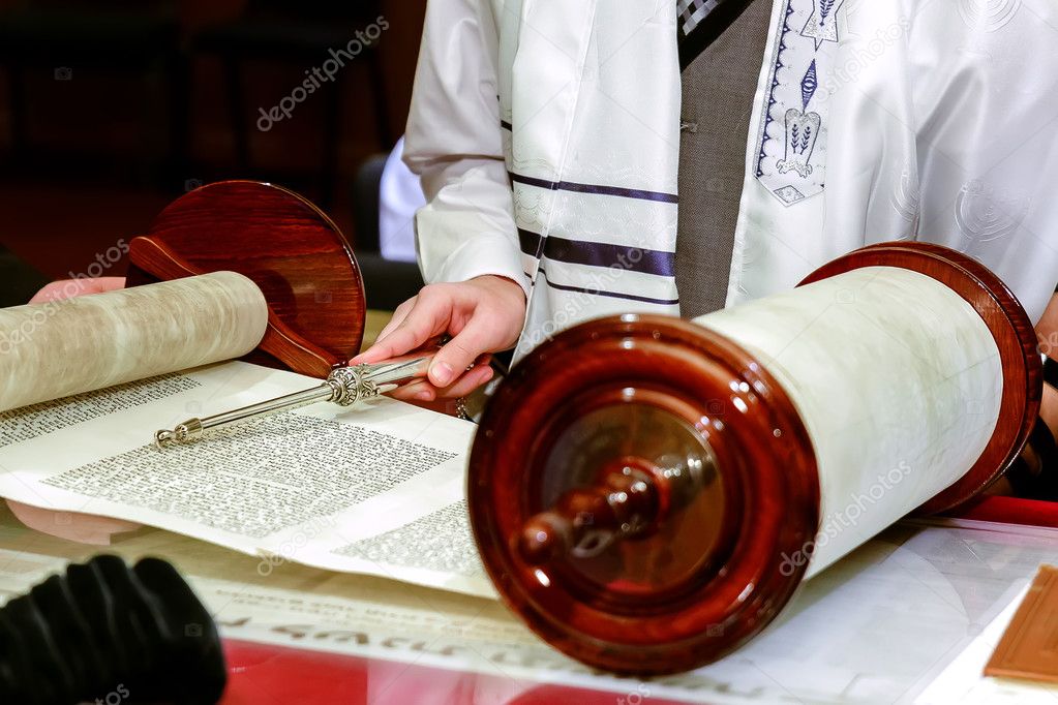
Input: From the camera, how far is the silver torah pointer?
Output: 145 centimetres
